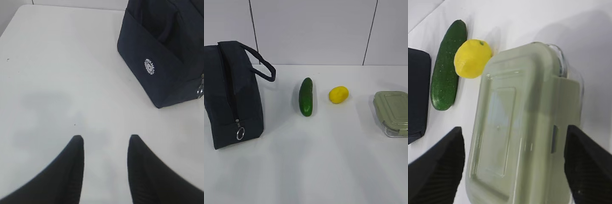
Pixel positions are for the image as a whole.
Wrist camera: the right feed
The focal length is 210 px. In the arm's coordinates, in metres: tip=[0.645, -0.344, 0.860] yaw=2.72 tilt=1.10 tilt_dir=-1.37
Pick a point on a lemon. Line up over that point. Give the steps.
Lemon: at (472, 57)
Going straight down, the gripper lands at: (540, 144)
Offset right in the image ≈ -0.131 m
Offset up in the image ≈ 0.135 m
Image right, in the arm's axes = (cos(yaw), sin(yaw)) = (cos(2.72), sin(2.72)) = (-0.912, 0.409)
Image up, in the arm's axes = (-sin(yaw), cos(yaw)) = (-0.409, -0.912)
Move = offset right · image right + offset up · image up = -0.131 · (-0.912, 0.409) + 0.135 · (-0.409, -0.912) = (0.064, -0.177) m
Target = tip + move = (0.645, -0.344) + (0.064, -0.177) = (0.709, -0.521) m
Distance to move = √(0.064² + (-0.177)²) = 0.188 m
Lined up before the move (within 0.02 m)? 0.188 ≥ 0.02, so no
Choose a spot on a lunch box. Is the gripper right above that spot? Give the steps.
Lunch box: at (522, 130)
Going straight down, the gripper lands at: (540, 144)
Offset right in the image ≈ -0.012 m
Offset up in the image ≈ 0.011 m
Image right, in the arm's axes = (cos(yaw), sin(yaw)) = (cos(2.72), sin(2.72)) = (-0.912, 0.409)
Image up, in the arm's axes = (-sin(yaw), cos(yaw)) = (-0.409, -0.912)
Move = offset right · image right + offset up · image up = -0.012 · (-0.912, 0.409) + 0.011 · (-0.409, -0.912) = (0.006, -0.015) m
Target = tip + move = (0.645, -0.344) + (0.006, -0.015) = (0.651, -0.359) m
Distance to move = √(0.006² + (-0.015)²) = 0.016 m
Lined up (within 0.02 m)? 0.016 < 0.02, so yes
